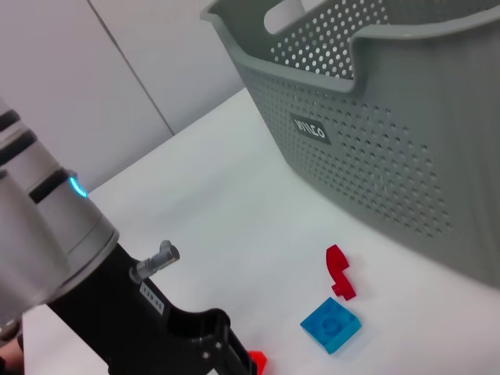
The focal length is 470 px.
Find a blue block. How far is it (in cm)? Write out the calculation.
Position in the image: (332, 324)
Edges: (316, 309), (347, 340)
Apparent span = sqrt((347 - 316)**2 + (340 - 309)**2) = 44 px
True span ~ 3.3 cm
Distance from the camera = focal length * true span / apparent span = 470 * 3.3 / 44 = 35.2 cm
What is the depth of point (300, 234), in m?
0.452
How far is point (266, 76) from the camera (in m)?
0.393
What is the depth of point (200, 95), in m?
0.825
